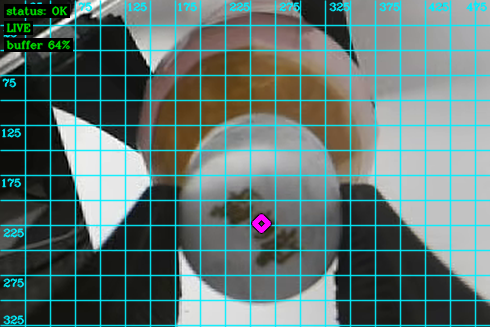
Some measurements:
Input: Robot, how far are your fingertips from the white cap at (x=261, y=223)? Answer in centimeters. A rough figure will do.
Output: I estimate 2 cm.
